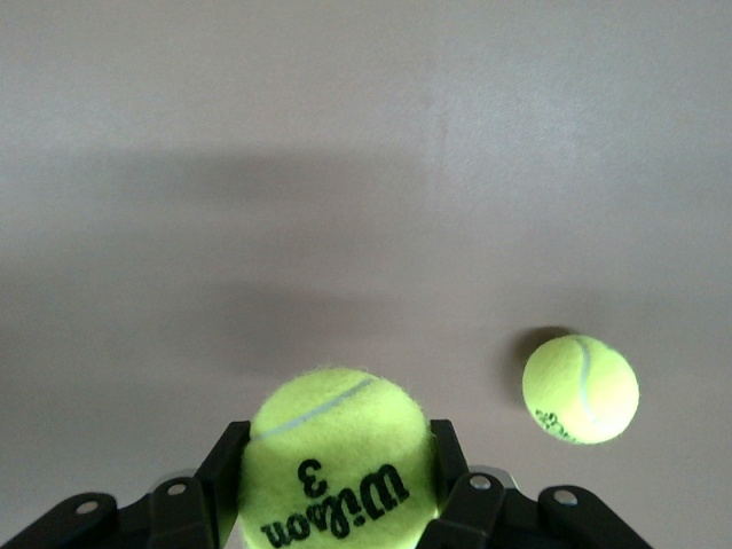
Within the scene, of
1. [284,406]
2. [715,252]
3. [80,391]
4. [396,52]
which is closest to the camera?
[284,406]

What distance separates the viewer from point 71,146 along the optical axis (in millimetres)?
285

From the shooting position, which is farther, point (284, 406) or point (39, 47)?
point (39, 47)

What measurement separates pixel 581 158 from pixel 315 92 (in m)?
0.170

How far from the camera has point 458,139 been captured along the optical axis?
0.900 ft

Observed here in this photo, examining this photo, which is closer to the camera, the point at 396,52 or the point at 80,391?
the point at 396,52

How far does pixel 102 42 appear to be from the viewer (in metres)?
0.268

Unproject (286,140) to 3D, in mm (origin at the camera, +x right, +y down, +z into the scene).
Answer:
(-50, -84, 279)

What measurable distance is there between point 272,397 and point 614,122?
0.258 meters

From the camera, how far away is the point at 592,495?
0.343ft

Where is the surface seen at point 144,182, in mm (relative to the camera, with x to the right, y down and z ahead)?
(-144, -60, 289)

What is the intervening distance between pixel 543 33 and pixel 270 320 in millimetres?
248

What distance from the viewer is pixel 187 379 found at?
12.79 inches

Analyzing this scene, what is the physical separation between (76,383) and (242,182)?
20.0cm

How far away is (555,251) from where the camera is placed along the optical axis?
0.290 meters

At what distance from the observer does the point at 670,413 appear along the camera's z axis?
317 mm

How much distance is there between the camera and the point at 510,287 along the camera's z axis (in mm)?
297

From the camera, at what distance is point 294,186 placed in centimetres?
28.6

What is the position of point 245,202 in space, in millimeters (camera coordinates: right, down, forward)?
(-78, -47, 290)

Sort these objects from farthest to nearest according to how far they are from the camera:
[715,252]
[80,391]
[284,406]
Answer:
[80,391] > [715,252] > [284,406]

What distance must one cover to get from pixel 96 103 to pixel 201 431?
23.8cm

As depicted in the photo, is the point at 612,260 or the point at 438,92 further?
the point at 612,260

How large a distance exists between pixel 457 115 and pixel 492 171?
1.60 inches
